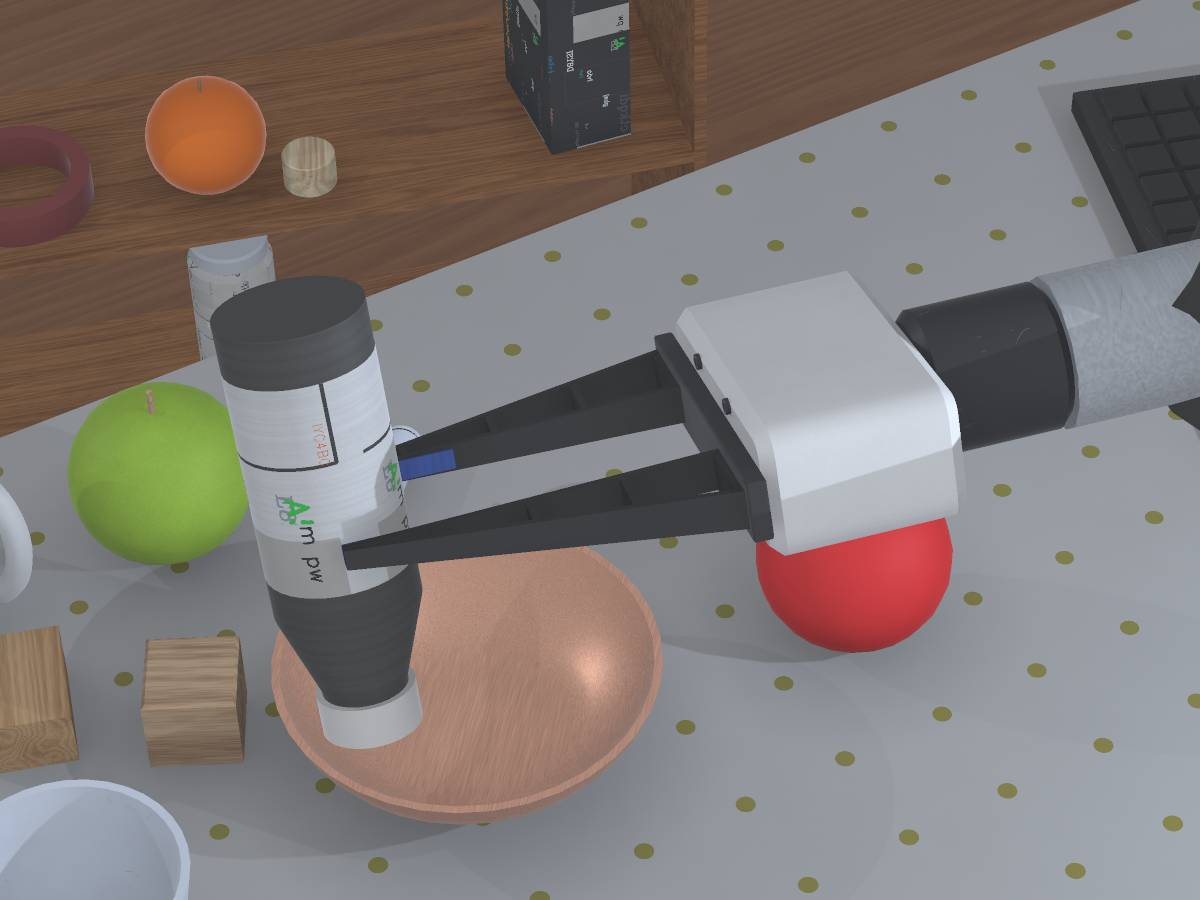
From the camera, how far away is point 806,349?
98.7cm

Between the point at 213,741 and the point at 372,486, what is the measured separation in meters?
0.30

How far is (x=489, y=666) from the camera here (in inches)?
49.76

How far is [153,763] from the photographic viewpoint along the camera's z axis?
1234mm

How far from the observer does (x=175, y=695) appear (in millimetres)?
1216

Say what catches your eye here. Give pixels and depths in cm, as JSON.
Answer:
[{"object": "bottle", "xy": [324, 495], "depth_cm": 95.1}, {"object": "bowl", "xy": [500, 689], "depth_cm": 125.6}]

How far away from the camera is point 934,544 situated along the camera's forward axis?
4.061ft

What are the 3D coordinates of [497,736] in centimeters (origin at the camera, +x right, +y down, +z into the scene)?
(-3.7, 10.5, 124.0)

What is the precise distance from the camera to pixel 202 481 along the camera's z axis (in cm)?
126.9

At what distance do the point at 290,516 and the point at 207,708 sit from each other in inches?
10.80

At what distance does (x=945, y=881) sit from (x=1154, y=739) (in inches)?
4.07

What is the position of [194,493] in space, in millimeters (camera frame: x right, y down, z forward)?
(-152, 16, 1268)

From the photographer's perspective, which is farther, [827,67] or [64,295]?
[827,67]

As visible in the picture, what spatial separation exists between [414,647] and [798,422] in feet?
1.16

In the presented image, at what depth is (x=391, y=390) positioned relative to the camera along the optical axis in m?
1.38

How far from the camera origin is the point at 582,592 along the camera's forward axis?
1.26m

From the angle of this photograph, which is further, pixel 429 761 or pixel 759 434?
pixel 429 761

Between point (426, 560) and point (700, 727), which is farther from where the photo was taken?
point (700, 727)
